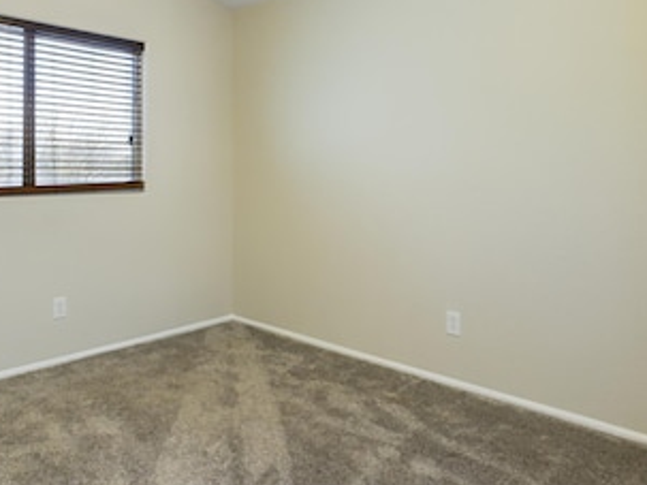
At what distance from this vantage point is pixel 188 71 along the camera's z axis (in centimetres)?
372

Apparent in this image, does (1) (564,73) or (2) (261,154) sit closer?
(1) (564,73)

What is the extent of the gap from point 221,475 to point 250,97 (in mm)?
2679

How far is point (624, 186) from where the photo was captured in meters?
2.49

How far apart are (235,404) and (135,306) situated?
1.23m

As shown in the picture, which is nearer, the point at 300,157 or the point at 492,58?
the point at 492,58

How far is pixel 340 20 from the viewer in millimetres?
3351

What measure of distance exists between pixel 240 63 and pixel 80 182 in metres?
1.52

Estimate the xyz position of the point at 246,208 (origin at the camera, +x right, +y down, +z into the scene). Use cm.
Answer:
(-62, -28, 406)

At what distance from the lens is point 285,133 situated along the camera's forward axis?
3735 mm

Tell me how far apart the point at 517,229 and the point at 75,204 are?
100 inches

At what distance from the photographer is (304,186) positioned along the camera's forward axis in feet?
12.0

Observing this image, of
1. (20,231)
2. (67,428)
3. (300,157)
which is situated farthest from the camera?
(300,157)

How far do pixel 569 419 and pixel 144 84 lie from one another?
3.12 meters

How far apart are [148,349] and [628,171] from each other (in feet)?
9.46

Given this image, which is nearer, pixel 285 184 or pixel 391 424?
pixel 391 424

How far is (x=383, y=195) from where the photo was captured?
3.28 m

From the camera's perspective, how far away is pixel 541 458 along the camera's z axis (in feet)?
7.79

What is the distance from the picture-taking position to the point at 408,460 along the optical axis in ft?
7.59

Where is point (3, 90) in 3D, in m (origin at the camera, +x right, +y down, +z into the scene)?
(-1.85, -0.87, 2.83)

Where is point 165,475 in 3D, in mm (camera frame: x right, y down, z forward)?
(-631, 887, 2112)

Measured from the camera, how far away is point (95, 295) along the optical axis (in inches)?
131

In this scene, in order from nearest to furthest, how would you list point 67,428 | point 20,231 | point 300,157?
1. point 67,428
2. point 20,231
3. point 300,157
